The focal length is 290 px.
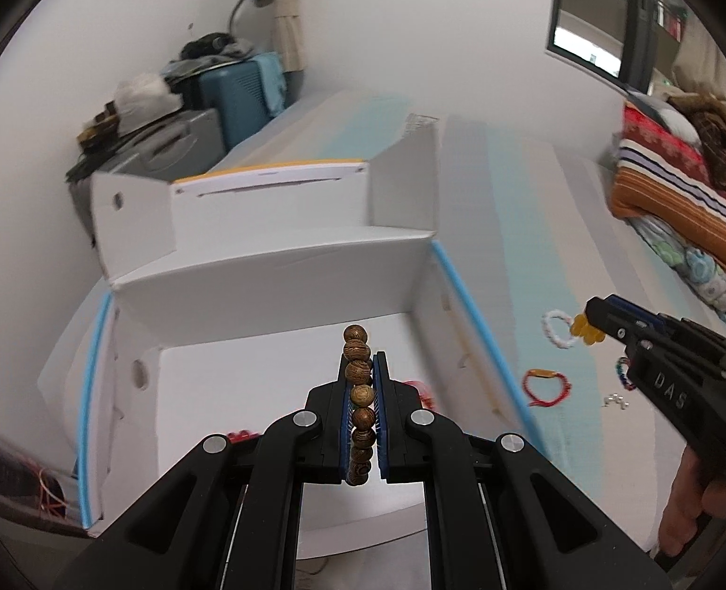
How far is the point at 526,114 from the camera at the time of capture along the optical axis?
2.829ft

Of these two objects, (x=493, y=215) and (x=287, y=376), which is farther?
(x=493, y=215)

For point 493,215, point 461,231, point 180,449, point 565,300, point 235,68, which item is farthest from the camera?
point 235,68

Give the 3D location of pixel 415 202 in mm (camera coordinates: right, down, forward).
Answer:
(59, -104, 312)

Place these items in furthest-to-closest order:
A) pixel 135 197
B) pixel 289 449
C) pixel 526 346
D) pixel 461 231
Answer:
pixel 461 231, pixel 526 346, pixel 135 197, pixel 289 449

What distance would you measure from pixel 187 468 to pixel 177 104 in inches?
34.26

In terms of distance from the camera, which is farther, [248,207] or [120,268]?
[248,207]

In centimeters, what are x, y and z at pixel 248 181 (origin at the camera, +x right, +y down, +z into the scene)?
(-18.4, -18.4, 41.7)

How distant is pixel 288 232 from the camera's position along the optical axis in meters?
0.458

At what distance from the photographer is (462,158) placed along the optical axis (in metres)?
0.731

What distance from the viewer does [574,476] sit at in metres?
0.224

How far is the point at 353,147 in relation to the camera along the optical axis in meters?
0.715

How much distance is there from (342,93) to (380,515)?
125.9 centimetres

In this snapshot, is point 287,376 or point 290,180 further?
point 290,180

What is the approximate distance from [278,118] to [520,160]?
83.3cm

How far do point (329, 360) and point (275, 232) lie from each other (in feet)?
0.813

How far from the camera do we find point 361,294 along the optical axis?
1.040ft

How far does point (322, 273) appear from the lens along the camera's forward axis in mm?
279

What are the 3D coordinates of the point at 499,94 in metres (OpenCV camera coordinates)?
(0.534, -0.782, 0.843)

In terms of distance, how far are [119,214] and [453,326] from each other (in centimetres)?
37.7

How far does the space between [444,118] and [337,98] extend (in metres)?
0.412

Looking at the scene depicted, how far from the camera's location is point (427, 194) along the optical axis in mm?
282

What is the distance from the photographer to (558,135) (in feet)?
2.855
